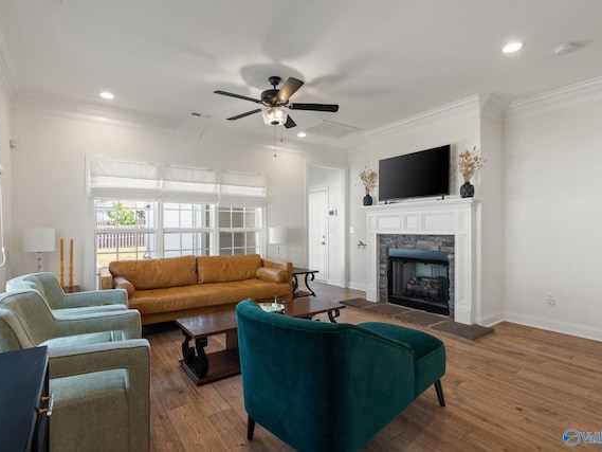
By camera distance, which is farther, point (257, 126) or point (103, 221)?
point (257, 126)

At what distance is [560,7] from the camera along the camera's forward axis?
7.79ft

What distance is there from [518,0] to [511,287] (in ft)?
10.9

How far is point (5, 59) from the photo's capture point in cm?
282

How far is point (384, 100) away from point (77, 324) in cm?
386

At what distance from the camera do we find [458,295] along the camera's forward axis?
13.7 feet

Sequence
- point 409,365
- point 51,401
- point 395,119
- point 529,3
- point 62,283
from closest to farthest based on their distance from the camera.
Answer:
point 51,401
point 409,365
point 529,3
point 62,283
point 395,119

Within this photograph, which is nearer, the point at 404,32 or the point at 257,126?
the point at 404,32

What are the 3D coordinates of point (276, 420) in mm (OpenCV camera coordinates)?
(-129, 1010, 1683)

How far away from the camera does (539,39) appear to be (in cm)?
278

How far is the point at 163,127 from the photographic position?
4547 mm

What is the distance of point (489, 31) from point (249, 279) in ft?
12.7

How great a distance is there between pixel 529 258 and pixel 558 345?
108 cm

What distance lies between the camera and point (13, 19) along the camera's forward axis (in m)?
2.34

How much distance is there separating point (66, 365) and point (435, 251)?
424 cm

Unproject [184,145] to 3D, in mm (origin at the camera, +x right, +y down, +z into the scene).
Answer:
(-1739, -1199, 4771)

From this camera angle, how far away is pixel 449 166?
14.2ft

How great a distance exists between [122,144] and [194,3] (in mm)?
2661

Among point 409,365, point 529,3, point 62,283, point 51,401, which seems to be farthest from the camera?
point 62,283

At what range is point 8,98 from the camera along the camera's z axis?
3.41 meters

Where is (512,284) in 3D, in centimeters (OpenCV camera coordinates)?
(272, 75, 430)

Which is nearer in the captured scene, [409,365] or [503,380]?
[409,365]

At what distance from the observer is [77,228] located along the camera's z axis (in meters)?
3.97
